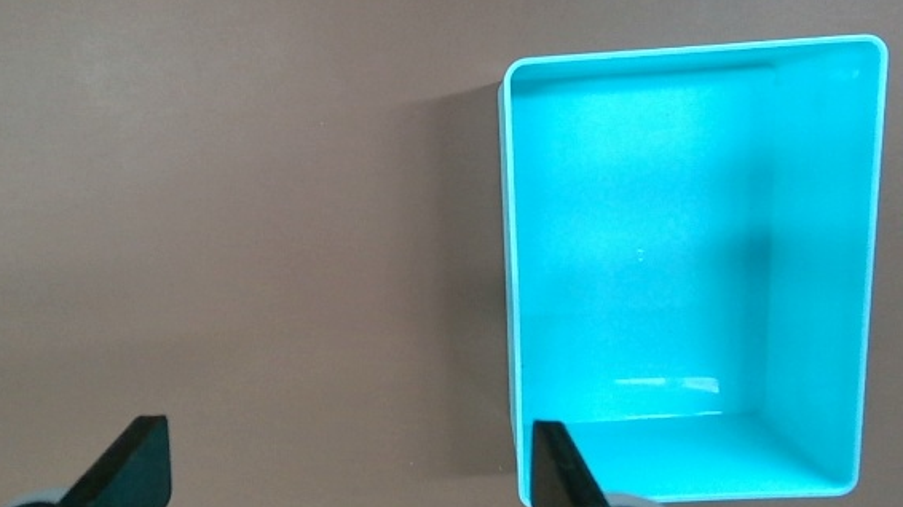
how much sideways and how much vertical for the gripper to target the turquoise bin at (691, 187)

Move 10.0 inches to the right and 1.5 inches up.

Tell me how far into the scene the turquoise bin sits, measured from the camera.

Roughly 19.7 inches.

